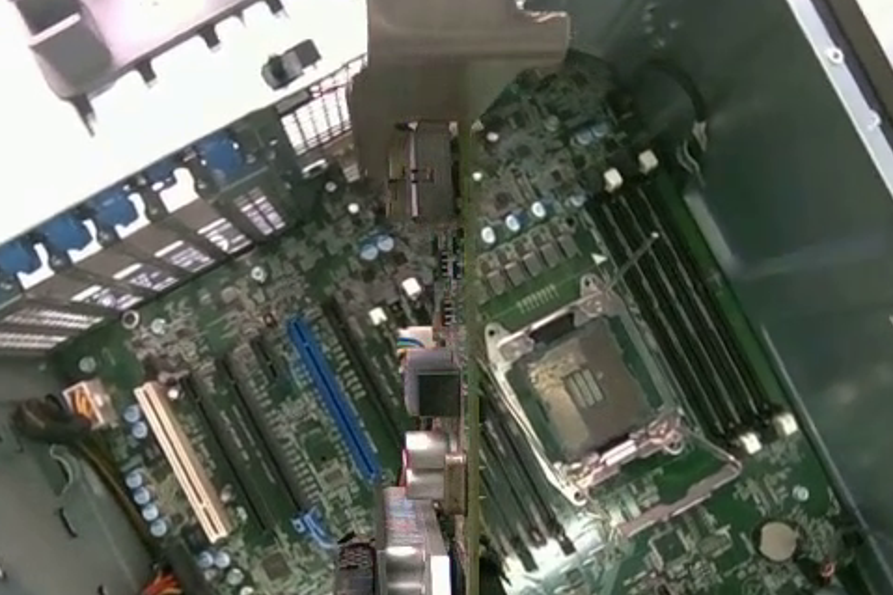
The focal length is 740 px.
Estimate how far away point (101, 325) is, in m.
0.377
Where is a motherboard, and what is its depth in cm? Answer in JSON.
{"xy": [653, 485], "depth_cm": 37.3}
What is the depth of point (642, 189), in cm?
37.3
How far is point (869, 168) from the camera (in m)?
0.235
